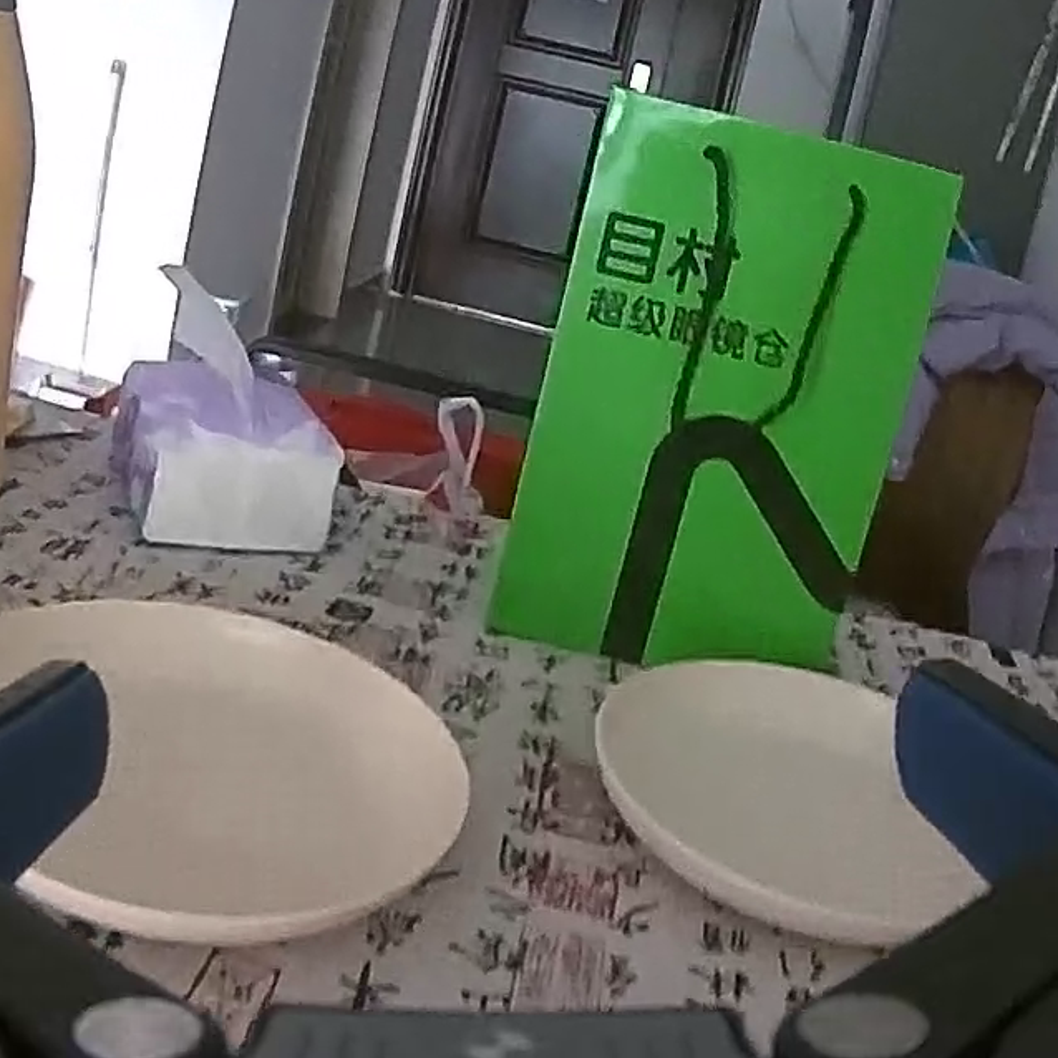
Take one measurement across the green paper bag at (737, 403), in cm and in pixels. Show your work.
Actual size ≈ 17.9 cm
Edge pixels: (551, 358), (891, 441)
Size in the image = √((891 - 551)² + (441 - 358)²) = 350 px
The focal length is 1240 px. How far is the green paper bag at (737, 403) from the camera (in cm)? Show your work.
Distance from the camera = focal length × actual size / size in the image = 1240 × 17.9 / 350 = 63.4 cm
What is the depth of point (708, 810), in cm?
51.7
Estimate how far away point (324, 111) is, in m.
4.253
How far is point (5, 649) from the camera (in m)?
0.465
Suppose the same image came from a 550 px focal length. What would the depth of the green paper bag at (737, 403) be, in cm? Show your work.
Distance from the camera = focal length × actual size / size in the image = 550 × 17.9 / 350 = 28.1 cm
